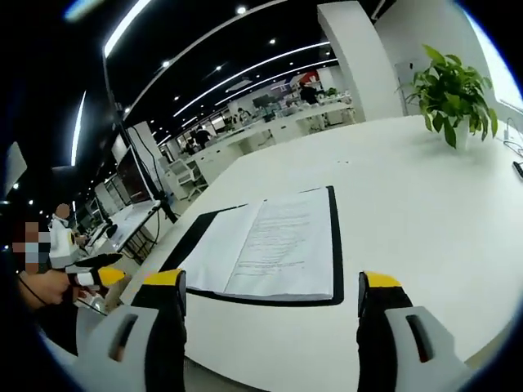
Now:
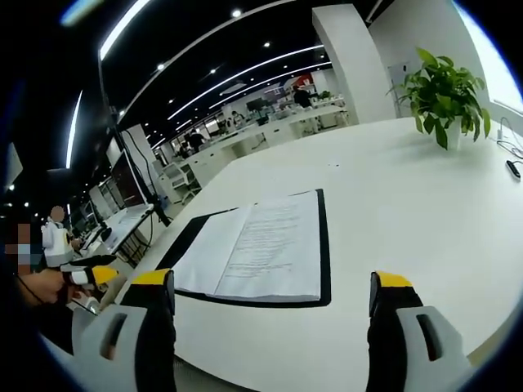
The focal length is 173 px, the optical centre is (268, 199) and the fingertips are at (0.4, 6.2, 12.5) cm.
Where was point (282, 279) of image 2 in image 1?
[294, 277]
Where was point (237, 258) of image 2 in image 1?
[247, 256]
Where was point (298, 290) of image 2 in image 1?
[310, 289]
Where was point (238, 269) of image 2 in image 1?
[248, 266]
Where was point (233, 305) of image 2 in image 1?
[243, 304]
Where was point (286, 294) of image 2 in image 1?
[298, 292]
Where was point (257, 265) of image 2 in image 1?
[268, 262]
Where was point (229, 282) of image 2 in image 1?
[239, 281]
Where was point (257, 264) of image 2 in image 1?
[268, 261]
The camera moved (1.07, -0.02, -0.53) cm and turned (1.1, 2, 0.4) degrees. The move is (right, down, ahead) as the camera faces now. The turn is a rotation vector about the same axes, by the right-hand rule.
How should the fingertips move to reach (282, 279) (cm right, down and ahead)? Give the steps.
Same point in image 1: (294, 277)
Lens distortion: small
Corrected for the turn = (294, 277) rotated by (-1.1, -2, -0.4) degrees = (289, 280)
Disparity in x = 289 - 282 = 7 px, too small to triangulate
Depth by eye ≈ 25.3 cm
Right of the camera ≈ 2.2 cm
Down from the camera ≈ 12.7 cm
Offset = (right, down, depth) - fingertips = (2.2, 12.7, 25.3) - (0.4, 6.2, 12.5) = (1.8, 6.5, 12.8) cm
Is that point where the fingertips would close? no
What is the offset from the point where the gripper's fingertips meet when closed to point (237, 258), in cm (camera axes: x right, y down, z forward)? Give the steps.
Same point in image 1: (247, 256)
Lens distortion: small
Corrected for the turn = (247, 256) rotated by (-1.1, -2, -0.4) degrees = (241, 260)
Disparity in x = 241 - 237 = 4 px, too small to triangulate
Depth by eye ≈ 33.7 cm
Right of the camera ≈ -6.3 cm
Down from the camera ≈ 12.1 cm
Offset = (right, down, depth) - fingertips = (-6.3, 12.1, 33.7) - (0.4, 6.2, 12.5) = (-6.7, 5.9, 21.2) cm
Is that point where the fingertips would close? no
